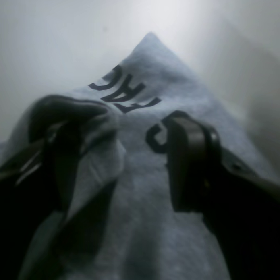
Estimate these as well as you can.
[request] how far the point at <76, 73> from the point at <44, 33>
I need it in mm. Just the number.
[reply] 59
[request] Can you estimate how far the point at <223, 41> is from the point at <99, 70> in mm? Just the number.
[reply] 138
[request] The point at <196, 19> is how far from the point at <262, 84> in mm? Just the number.
[reply] 102
[request] Estimate depth: the point at <262, 84>. I need it in mm. Just the number.
[reply] 232
[request] What's the camera depth reading for the point at <223, 41> in mm? Just the number.
[reply] 244
